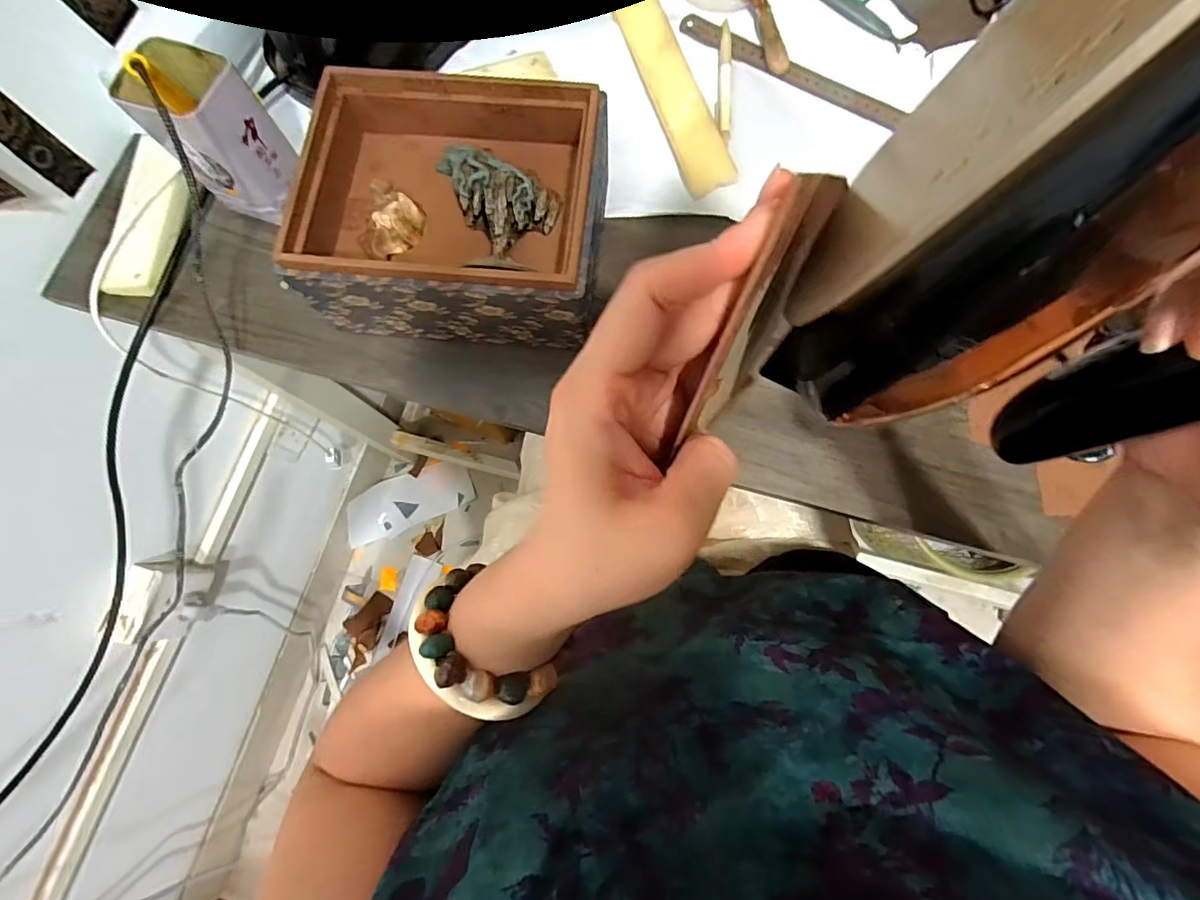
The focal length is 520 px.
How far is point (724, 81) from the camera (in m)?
0.476
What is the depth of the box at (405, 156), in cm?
40.4
